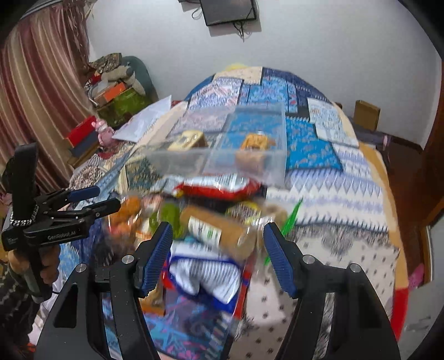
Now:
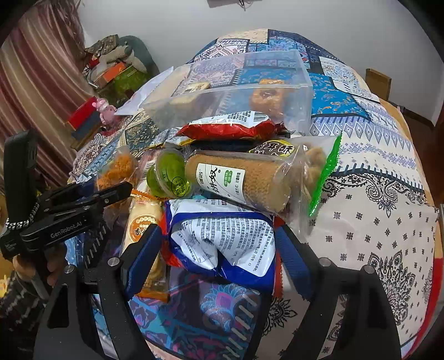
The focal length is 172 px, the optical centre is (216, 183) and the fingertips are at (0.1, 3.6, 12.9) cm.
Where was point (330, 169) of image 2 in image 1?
[294, 222]
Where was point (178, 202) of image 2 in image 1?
[175, 246]
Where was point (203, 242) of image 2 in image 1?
[190, 276]
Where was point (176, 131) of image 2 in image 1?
[173, 184]
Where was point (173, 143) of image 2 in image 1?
[170, 194]
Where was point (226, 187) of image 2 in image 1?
[208, 240]
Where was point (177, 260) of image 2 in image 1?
[172, 285]
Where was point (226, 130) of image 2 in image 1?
[212, 192]
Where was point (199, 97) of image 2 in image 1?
[192, 150]
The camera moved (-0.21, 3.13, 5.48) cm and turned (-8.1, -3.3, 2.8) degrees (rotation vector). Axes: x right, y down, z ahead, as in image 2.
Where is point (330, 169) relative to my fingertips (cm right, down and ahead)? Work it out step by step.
In image 1: (294, 222)
Lens distortion: too large to triangulate
Depth ≈ 11.3 cm
Right of the camera ≈ 8.9 cm
Down from the camera ≈ -1.1 cm
From the fingertips = (right, down, depth) − fingertips = (8.9, -1.1, 11.3) − (0.1, 3.6, 12.9) = (8.8, -4.7, -1.6) cm
Would the fingertips close on that exact spot? no
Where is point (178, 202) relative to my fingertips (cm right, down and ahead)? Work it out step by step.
In image 1: (175, 246)
Lens distortion: too large to triangulate
Depth ≈ 13.6 cm
Right of the camera = (x − centre x) × depth ÷ focal length = (178 − 216) × 13.6 ÷ 172 = -3.0 cm
Down from the camera = (y − centre y) × depth ÷ focal length = (202 − 183) × 13.6 ÷ 172 = 1.5 cm
From the fingertips = (right, down, depth) − fingertips = (-3.0, 1.5, 13.6) − (0.1, 3.6, 12.9) = (-3.1, -2.1, 0.7) cm
Would the fingertips close on that exact spot? no
